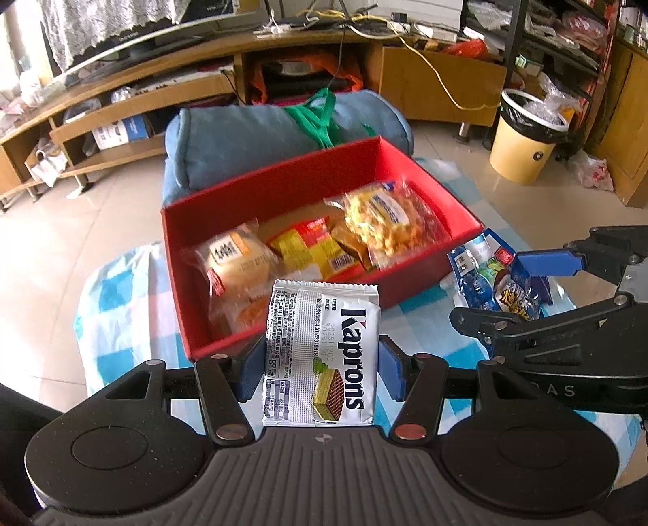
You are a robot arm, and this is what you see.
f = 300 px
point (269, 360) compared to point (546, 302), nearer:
Point (269, 360)
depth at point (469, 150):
95 cm
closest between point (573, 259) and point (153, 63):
Point (573, 259)
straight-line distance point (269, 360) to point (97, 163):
105 cm
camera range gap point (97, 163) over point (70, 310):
19 cm
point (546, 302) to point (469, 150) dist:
88 cm
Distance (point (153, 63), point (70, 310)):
71 cm
